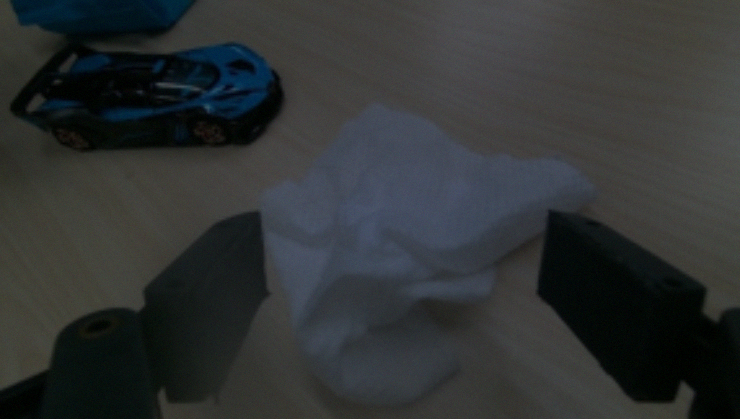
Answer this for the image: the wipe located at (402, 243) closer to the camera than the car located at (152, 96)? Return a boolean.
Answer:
true
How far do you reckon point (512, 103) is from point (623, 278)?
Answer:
That's roughly 16.0 centimeters.
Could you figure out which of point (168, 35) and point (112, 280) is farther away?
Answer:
Point (168, 35) is further away.
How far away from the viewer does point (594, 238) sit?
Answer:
I'd estimate 7.8 centimeters.
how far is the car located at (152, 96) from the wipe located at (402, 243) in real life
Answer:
About 17.4 centimeters apart.
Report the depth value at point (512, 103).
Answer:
Roughly 20.9 centimeters from the viewpoint.
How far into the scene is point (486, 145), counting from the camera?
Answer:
It's about 19.4 centimeters away.
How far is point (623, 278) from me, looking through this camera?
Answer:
I'd say 6.9 centimeters.
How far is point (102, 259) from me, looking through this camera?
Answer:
That's 18.5 centimeters.
